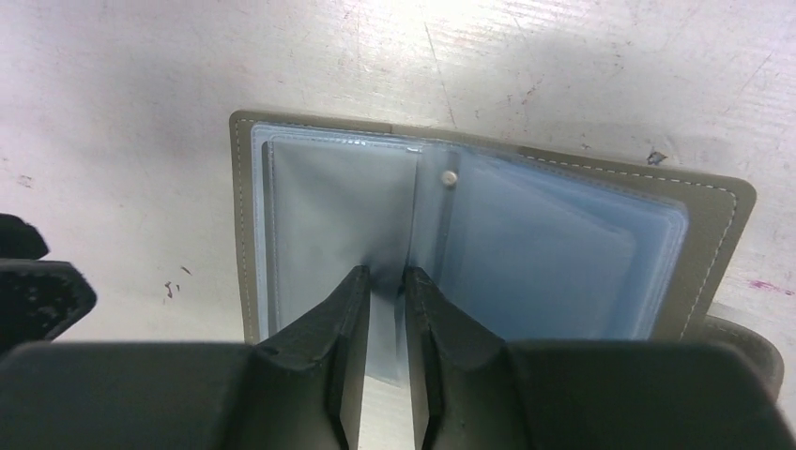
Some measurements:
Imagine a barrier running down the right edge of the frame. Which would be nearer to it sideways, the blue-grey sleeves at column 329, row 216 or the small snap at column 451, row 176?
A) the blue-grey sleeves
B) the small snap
B)

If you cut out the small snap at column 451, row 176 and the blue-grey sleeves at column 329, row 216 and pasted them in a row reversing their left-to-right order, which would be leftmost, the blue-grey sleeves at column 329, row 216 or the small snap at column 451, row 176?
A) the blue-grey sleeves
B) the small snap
B)

